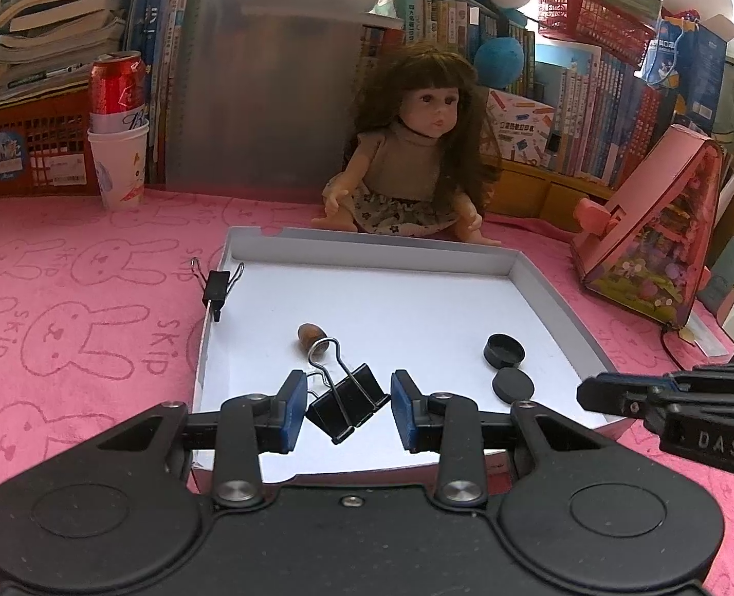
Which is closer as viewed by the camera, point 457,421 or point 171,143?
point 457,421

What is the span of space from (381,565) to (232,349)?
0.22 meters

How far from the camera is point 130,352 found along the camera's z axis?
22.5cm

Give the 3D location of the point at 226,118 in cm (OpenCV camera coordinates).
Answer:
(-16.9, -21.8, 40.8)

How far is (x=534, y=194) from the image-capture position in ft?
1.74

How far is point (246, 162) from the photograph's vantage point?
43.4cm

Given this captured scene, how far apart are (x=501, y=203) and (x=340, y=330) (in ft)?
1.20

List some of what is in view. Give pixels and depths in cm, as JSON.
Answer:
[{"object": "black metal binder clip", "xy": [348, 405], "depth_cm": 14.8}, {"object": "shallow white cardboard tray", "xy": [373, 251], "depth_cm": 35.6}]

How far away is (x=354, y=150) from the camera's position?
0.42m

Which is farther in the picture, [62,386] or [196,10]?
[196,10]

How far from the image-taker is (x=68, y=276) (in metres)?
0.27

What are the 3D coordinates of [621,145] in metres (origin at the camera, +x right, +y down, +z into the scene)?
(0.465, -0.272, 0.542)

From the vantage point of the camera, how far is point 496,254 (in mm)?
389

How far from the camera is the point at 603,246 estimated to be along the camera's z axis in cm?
40.5

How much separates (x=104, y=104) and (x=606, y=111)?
719mm

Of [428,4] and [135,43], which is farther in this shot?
[428,4]

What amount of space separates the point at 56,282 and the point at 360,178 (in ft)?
1.10

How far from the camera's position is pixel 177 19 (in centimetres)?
32.2
